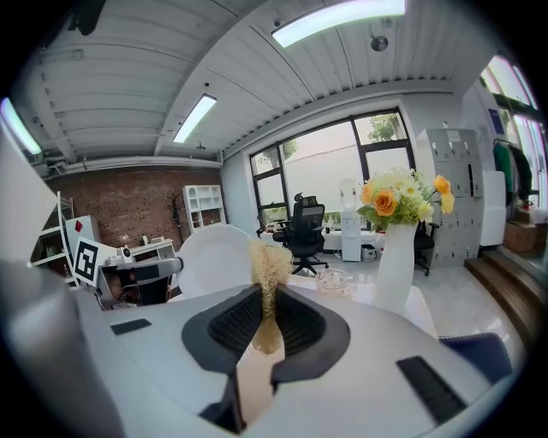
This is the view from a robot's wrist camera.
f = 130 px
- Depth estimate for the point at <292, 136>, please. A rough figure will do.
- around 2.6 metres
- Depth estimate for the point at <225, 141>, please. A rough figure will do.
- around 2.9 metres
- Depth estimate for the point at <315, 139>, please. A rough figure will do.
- around 2.3 metres
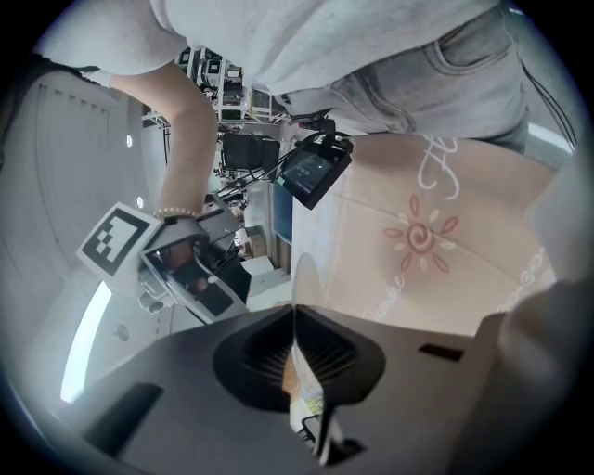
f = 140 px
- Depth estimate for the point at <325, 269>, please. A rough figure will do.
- around 0.4 metres
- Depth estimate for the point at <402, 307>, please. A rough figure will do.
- around 0.2 metres
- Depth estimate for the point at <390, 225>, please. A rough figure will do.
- around 0.2 metres
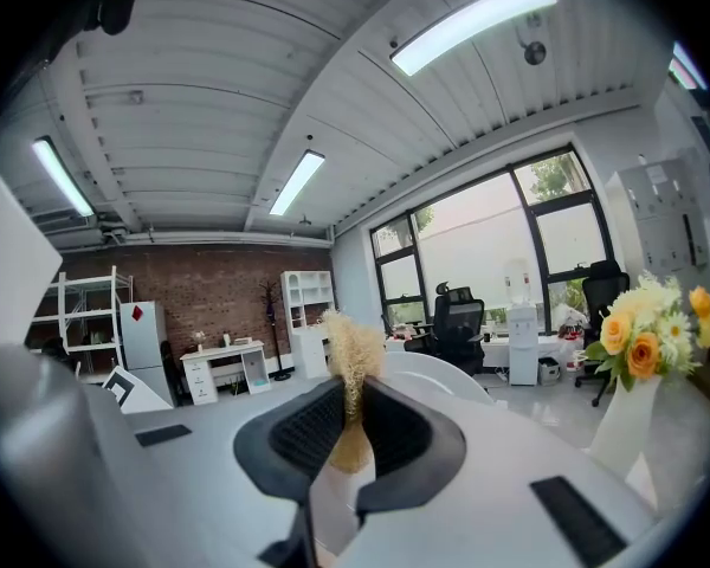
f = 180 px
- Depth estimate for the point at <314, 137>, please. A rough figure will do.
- around 1.6 metres
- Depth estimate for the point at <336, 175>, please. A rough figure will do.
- around 2.3 metres
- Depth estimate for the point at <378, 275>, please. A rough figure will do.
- around 3.5 metres
